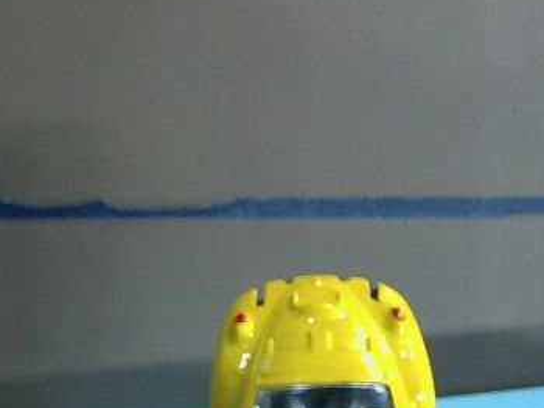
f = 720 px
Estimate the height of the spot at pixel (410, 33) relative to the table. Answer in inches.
approx. 0.0 inches
